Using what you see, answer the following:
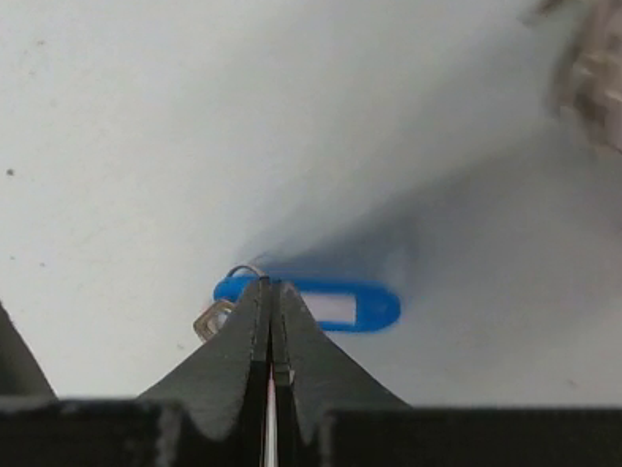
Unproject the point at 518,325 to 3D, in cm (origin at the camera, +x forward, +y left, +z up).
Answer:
(16.2, -5.3, -2.4)

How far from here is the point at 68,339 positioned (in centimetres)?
18.6

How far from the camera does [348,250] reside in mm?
168

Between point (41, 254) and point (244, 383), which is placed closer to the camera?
point (244, 383)

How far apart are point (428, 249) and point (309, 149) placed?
0.134ft

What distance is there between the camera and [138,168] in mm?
175

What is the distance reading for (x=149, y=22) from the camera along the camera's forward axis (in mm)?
170

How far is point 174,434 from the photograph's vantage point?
3.5cm

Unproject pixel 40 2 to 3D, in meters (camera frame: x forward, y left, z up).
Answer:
(0.175, 0.079, 0.068)

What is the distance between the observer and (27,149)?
0.18 metres

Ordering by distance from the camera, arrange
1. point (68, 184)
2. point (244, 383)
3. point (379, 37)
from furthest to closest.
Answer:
point (68, 184)
point (379, 37)
point (244, 383)

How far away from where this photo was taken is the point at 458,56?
0.515 feet

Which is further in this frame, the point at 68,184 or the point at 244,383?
the point at 68,184

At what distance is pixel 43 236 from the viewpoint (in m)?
0.18

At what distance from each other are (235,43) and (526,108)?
0.254ft

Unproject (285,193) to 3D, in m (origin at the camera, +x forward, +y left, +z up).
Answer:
(0.169, 0.007, 0.011)

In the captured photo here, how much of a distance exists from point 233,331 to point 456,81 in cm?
9.0

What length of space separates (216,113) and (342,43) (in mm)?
39

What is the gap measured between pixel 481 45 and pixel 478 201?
0.128ft

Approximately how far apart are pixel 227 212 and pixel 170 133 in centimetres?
2.8

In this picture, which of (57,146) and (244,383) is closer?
(244,383)

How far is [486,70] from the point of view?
156mm

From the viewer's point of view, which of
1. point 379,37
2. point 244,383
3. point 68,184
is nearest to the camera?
point 244,383
